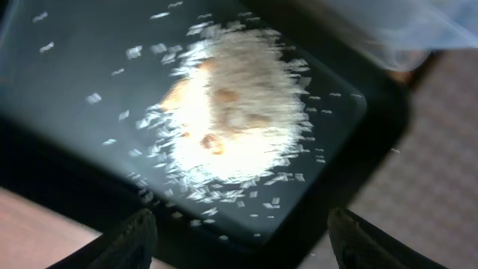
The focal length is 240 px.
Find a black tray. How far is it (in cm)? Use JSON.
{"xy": [93, 28], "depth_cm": 16.3}
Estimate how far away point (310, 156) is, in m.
0.197
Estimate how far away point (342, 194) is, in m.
0.178
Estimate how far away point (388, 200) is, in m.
0.214
